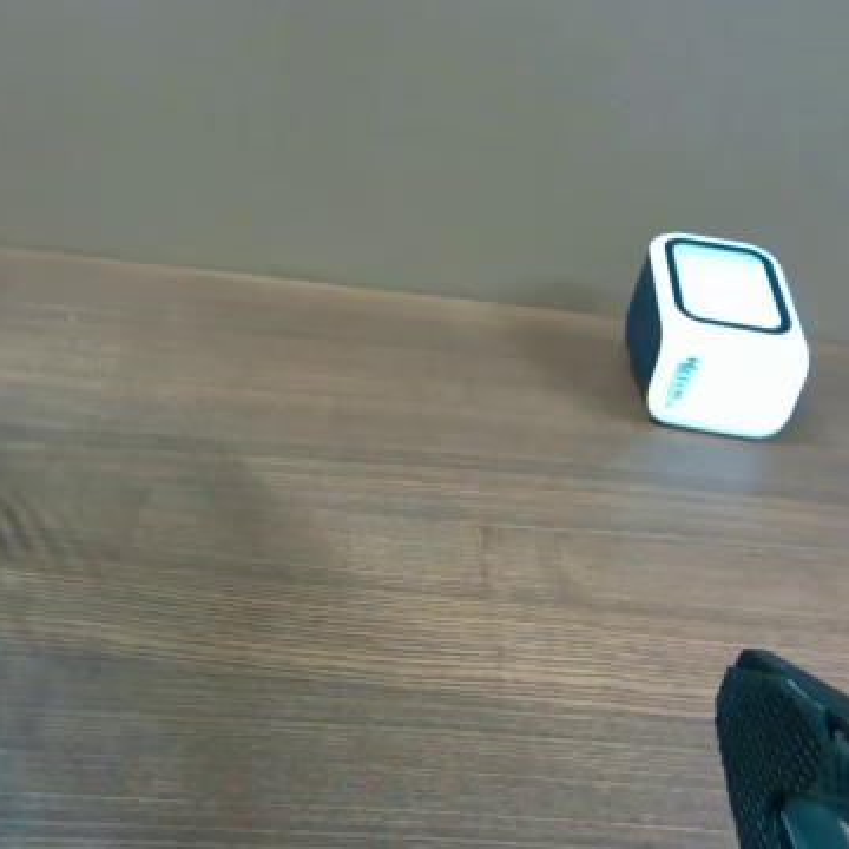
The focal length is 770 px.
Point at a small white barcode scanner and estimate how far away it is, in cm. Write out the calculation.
Pixel: (718, 345)
Endpoints: (629, 321), (808, 350)
Span in the image = √((808 - 629)² + (350 - 321)²) = 181 px
Actual span ≈ 10.8 cm
Distance from the camera = focal length × actual span / span in the image = 770 × 10.8 / 181 = 45.9 cm
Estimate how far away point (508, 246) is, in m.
0.596
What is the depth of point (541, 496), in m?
0.407
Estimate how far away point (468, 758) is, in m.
0.272
